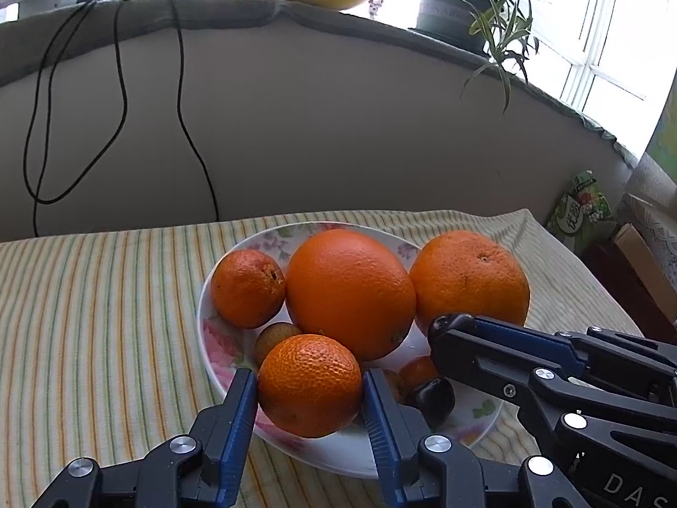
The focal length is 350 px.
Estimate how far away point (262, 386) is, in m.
0.11
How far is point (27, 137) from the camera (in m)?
0.26
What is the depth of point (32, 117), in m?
0.25
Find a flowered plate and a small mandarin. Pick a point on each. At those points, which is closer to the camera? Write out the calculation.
Flowered plate: at (346, 459), depth ≈ 13.0 cm
Small mandarin: at (310, 385), depth ≈ 10.7 cm
Comparison: 10.7 < 13.0
Closer to the camera: small mandarin
